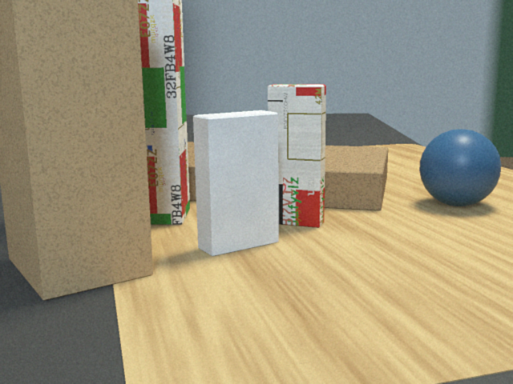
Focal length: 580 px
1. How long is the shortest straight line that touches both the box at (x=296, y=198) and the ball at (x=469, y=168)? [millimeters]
79mm.
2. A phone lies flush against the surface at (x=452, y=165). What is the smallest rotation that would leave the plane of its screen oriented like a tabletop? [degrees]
76°.
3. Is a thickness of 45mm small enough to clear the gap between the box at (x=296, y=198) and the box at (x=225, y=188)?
No.
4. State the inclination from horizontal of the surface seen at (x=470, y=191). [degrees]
65°.
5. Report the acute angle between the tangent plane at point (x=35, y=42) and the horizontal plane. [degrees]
90°.
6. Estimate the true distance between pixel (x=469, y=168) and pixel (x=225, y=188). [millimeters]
170mm.
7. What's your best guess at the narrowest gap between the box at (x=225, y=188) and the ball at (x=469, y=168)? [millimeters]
124mm.
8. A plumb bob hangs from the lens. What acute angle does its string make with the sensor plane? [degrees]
13°.
